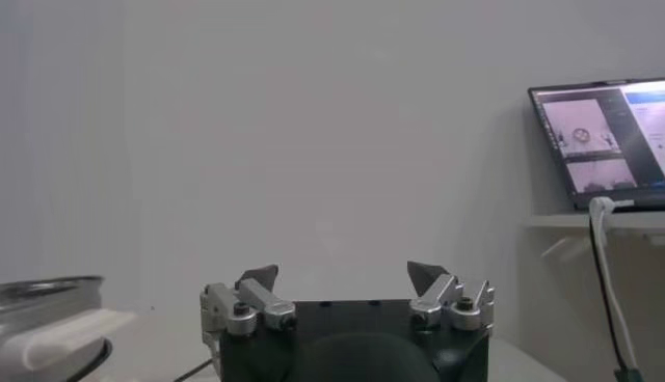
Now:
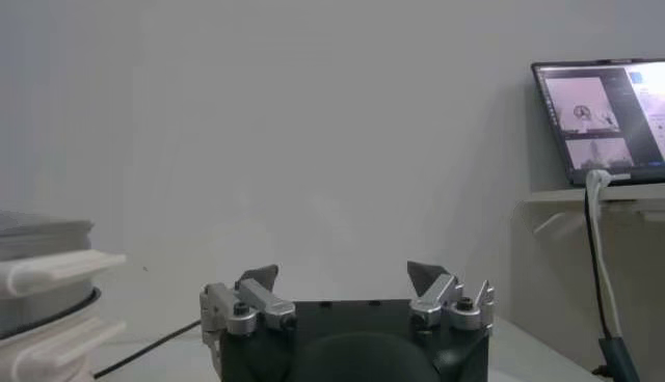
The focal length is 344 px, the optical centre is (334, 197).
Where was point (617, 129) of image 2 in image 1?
[617, 150]
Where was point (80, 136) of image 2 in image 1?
[87, 178]
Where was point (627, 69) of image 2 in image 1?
[623, 89]
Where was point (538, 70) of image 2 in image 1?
[535, 94]
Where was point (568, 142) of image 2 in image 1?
[569, 165]
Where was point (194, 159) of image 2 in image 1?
[199, 196]
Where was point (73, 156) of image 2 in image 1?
[80, 198]
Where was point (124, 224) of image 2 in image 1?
[131, 263]
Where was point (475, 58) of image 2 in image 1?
[472, 85]
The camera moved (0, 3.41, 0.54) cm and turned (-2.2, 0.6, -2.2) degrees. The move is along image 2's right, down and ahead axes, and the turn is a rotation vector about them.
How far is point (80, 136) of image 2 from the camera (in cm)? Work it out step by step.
Match in image 1: (87, 178)
Lens distortion: small
Without the rotation = (87, 178) rotated by (2.2, -0.6, 2.2) degrees = (82, 155)
Shift in y = 155 - 136 = 19 px
Pixels from centre = 155 - 197 = -42 px
Depth = (focal length · move down - pixels from centre · move ahead) / shift = (344 · 3.41 - (-42) · 0.54) / 19 = (1173.04 - (-22.68)) / 19 = 1195.72 / 19 = 62.9 cm
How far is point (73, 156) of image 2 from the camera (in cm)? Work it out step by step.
Match in image 1: (80, 198)
Lens distortion: small
Without the rotation = (80, 198) rotated by (2.2, -0.6, 2.2) degrees = (74, 175)
Shift in y = 175 - 156 = 19 px
Pixels from centre = 175 - 197 = -22 px
Depth = (focal length · move down - pixels from centre · move ahead) / shift = (344 · 3.41 - (-22) · 0.54) / 19 = (1173.04 - (-11.88)) / 19 = 1184.92 / 19 = 62.4 cm
